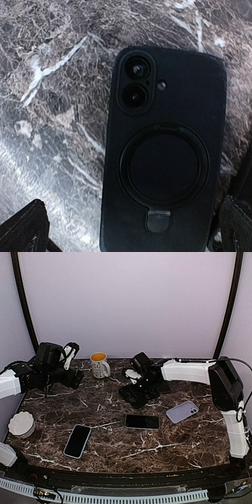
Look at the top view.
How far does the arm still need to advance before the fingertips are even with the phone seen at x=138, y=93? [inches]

2.3 inches

